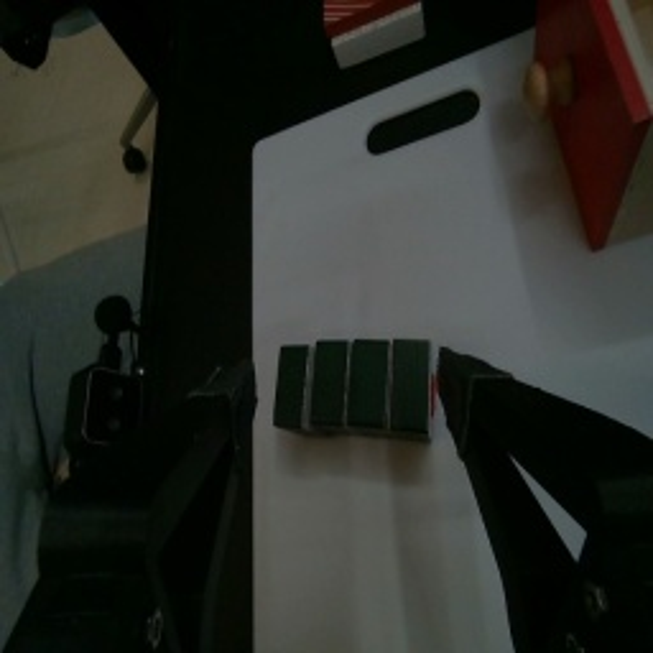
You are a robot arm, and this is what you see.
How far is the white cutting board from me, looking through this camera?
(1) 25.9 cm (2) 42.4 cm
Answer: (1) 25.9 cm
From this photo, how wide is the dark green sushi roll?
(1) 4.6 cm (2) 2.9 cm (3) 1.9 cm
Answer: (3) 1.9 cm
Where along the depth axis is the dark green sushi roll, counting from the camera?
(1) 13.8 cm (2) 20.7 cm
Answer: (2) 20.7 cm
